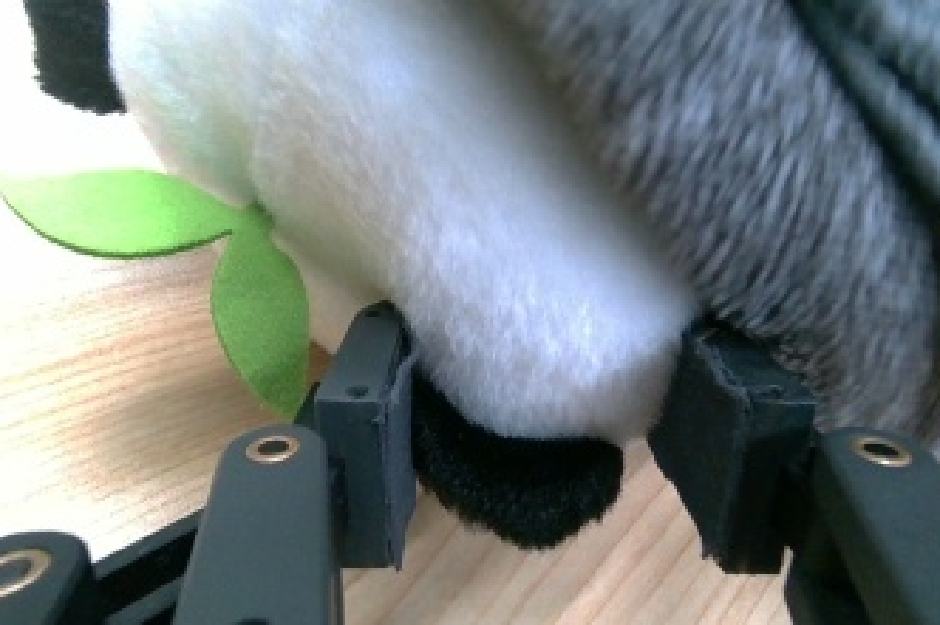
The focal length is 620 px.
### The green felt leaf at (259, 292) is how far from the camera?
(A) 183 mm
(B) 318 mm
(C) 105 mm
C

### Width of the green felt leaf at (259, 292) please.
15 mm

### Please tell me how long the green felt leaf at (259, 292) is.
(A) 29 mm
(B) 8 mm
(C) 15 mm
A

